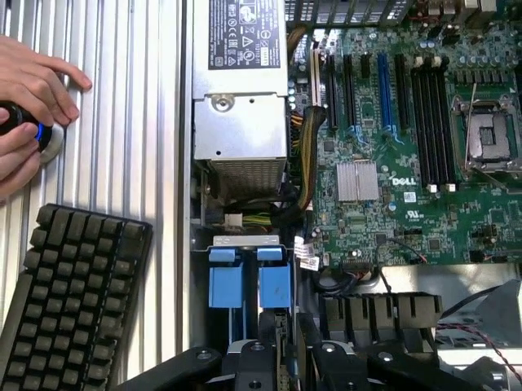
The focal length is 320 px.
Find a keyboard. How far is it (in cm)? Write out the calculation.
Position in the image: (72, 302)
Edge pixels: (15, 292), (129, 320)
Size in the image = √((129 - 15)² + (320 - 292)²) = 117 px
Physical size ≈ 12.1 cm
Distance from the camera = focal length · physical size / size in the image = 320 · 12.1 / 117 = 33.1 cm
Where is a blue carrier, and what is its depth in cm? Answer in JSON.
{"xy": [274, 287], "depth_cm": 20.9}
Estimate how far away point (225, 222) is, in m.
0.27
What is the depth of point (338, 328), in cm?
26.4
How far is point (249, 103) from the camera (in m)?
0.22
